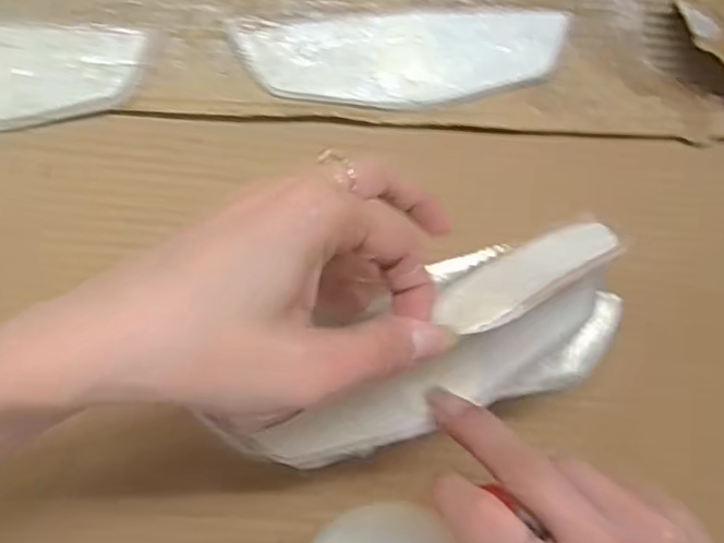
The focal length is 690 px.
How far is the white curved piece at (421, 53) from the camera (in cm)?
36.0
